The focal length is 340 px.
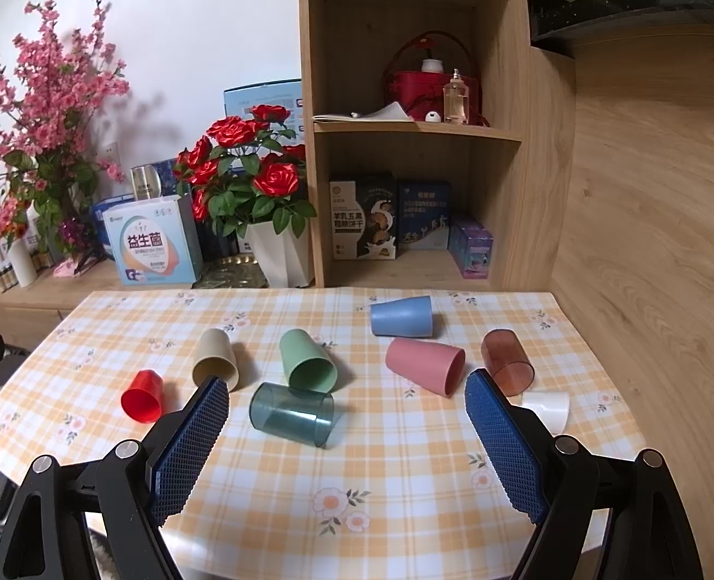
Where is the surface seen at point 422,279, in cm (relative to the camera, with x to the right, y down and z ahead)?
(16.3, -2.7, 83.5)

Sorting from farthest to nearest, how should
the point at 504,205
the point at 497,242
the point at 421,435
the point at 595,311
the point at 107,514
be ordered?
the point at 497,242
the point at 504,205
the point at 595,311
the point at 421,435
the point at 107,514

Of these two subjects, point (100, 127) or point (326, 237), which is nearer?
point (326, 237)

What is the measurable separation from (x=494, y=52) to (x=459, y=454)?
2.677 ft

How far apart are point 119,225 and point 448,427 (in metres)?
0.926

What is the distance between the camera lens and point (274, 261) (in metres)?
0.738

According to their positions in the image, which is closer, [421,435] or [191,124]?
[421,435]

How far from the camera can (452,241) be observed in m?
0.935

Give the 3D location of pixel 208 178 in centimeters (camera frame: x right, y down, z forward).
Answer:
(-27.4, -20.8, 56.0)

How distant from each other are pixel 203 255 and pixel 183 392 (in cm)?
55.8

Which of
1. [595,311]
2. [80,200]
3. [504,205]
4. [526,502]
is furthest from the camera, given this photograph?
[80,200]

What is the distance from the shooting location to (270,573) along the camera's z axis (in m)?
0.243

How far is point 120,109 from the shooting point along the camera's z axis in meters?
0.847

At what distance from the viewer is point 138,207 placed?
29.07 inches

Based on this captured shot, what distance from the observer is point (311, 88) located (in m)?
0.534

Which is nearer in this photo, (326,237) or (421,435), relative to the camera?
(421,435)

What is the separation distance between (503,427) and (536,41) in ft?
2.351

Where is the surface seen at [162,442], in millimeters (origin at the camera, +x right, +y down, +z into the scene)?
(-51, 40, 71)

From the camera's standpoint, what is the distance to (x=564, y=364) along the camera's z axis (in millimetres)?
511

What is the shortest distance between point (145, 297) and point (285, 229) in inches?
16.21

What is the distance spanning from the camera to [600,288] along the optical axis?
51.3 centimetres

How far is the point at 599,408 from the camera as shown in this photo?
1.352 ft

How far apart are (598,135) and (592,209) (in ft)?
0.481
